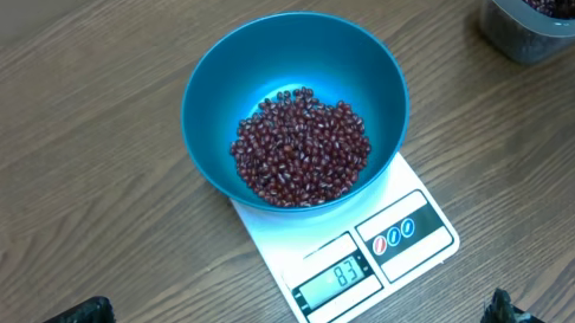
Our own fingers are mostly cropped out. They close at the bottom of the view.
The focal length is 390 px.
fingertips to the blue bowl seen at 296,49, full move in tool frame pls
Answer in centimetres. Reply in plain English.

1 cm left, 3 cm up and 28 cm forward from the fingertips.

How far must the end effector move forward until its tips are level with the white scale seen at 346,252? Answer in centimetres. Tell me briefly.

19 cm more.

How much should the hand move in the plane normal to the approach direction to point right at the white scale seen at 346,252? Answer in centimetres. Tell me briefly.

Move the gripper 4 cm right and 12 cm down.

